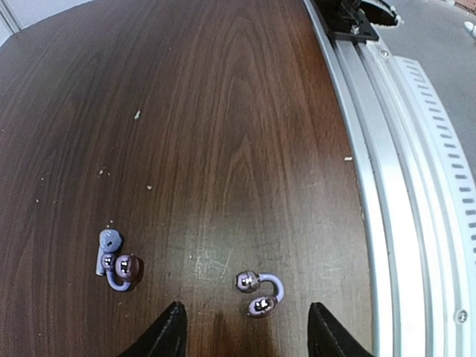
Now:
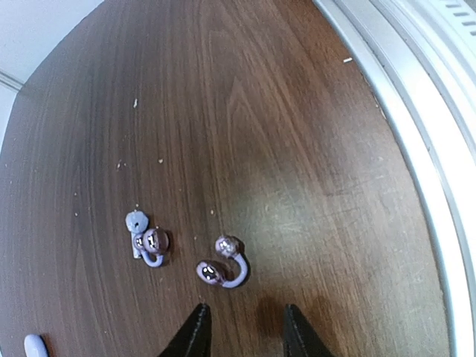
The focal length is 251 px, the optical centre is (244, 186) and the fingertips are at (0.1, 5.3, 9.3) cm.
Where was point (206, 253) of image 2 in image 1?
[175, 292]
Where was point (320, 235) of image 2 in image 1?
[285, 304]
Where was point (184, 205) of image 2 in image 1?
[163, 241]
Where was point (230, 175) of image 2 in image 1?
[217, 229]
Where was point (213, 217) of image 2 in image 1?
[190, 262]
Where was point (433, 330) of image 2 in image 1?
out of view
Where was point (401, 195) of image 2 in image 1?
[358, 287]
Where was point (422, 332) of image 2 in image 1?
out of view
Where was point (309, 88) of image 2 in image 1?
[309, 174]
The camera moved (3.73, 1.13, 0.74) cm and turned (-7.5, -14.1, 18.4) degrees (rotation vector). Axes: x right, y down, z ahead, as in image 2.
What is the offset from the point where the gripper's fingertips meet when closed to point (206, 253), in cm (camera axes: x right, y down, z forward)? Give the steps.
Match in image 1: (175, 292)
Lens distortion: noticeable, but triangulation still works here
With the camera's turn undone = (175, 292) rotated by (7.5, 14.1, -18.4) degrees = (268, 259)
Disparity in x = 268 - 206 = 62 px
Pixels from centre = 268 - 244 = 24 px
Depth = (focal length * move right - pixels from centre * move ahead) / disparity = (251 * 3.73 - 24 * 0.74) / 62 = (936.23 - 17.76) / 62 = 918.47 / 62 = 14.8 cm
Right of the camera ~ -2.3 cm
Down from the camera ~ 4.1 cm
From the fingertips = (right, down, depth) - fingertips = (-2.3, 4.1, 14.8) - (0.1, 5.3, 9.3) = (-2.4, -1.2, 5.5) cm
Between the fingers? no
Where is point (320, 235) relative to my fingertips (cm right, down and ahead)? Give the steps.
Match in image 1: (285, 304)
Lens distortion: too large to triangulate
Estimated depth ~ 12.9 cm
Right of the camera ~ 4.1 cm
Down from the camera ~ 2.7 cm
From the fingertips = (right, down, depth) - fingertips = (4.1, 2.7, 12.9) - (0.1, 5.3, 9.3) = (4.0, -2.6, 3.6) cm
Between the fingers? no
